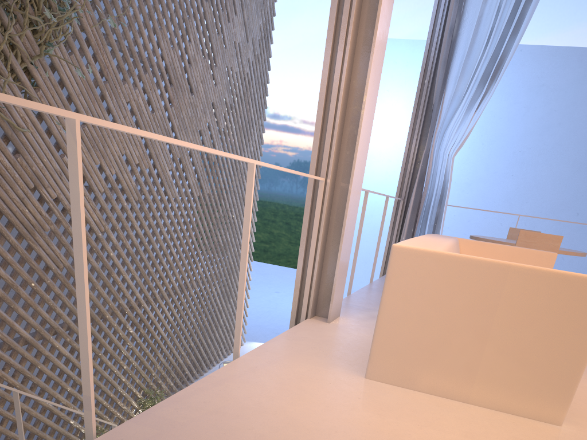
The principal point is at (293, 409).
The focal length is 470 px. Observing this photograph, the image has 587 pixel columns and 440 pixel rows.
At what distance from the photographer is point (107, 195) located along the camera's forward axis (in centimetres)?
282

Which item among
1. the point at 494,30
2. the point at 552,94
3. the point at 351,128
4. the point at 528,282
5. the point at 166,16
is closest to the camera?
the point at 528,282

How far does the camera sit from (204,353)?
478cm

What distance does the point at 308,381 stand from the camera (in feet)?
3.93

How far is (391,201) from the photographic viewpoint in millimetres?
8945

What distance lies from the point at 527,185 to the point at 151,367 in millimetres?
7603

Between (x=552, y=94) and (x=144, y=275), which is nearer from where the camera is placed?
(x=144, y=275)

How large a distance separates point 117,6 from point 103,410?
236 cm

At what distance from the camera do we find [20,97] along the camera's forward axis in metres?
2.08

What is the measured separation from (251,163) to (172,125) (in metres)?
2.75

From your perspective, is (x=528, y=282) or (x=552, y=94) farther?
(x=552, y=94)

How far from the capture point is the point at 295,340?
5.00 feet

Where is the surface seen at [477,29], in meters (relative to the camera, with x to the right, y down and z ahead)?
(1.08, -2.24, 2.77)

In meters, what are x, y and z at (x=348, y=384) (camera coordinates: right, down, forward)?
(0.14, -0.07, 1.22)

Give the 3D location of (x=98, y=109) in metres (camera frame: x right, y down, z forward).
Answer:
(-1.06, -1.63, 2.57)

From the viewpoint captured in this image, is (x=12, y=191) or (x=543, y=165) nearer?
(x=12, y=191)

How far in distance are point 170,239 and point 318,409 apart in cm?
321

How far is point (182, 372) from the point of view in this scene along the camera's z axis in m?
4.50

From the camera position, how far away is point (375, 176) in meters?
8.89

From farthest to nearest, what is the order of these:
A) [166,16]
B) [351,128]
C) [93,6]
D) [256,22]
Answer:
1. [256,22]
2. [166,16]
3. [93,6]
4. [351,128]

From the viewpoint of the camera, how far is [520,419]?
3.77 feet

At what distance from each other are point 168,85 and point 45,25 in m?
1.15

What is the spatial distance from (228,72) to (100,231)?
2236mm
